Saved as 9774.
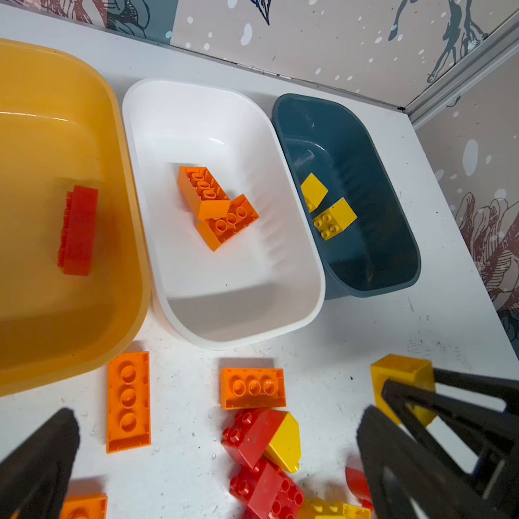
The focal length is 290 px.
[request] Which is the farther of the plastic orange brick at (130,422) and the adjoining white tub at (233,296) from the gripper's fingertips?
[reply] the adjoining white tub
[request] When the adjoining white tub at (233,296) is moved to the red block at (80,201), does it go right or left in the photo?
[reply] left
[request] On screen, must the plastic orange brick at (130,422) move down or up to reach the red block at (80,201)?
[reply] up
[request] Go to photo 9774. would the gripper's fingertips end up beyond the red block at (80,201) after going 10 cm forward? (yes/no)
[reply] no
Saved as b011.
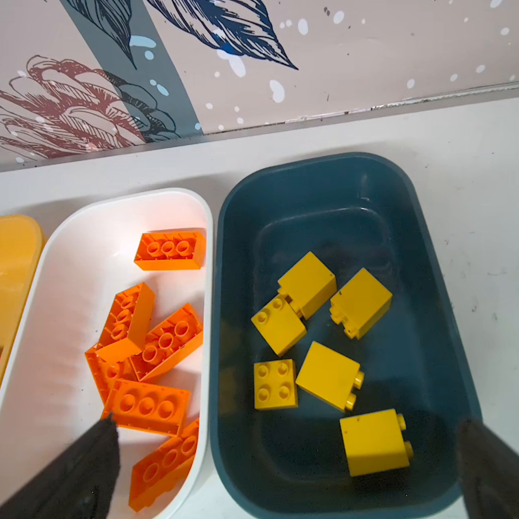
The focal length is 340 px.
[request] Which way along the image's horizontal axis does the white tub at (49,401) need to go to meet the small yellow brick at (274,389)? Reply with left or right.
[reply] right
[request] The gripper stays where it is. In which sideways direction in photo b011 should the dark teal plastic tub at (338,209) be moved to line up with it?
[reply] left
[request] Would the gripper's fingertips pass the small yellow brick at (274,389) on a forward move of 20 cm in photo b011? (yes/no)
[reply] yes
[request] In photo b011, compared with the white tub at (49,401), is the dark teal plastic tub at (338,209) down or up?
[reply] up
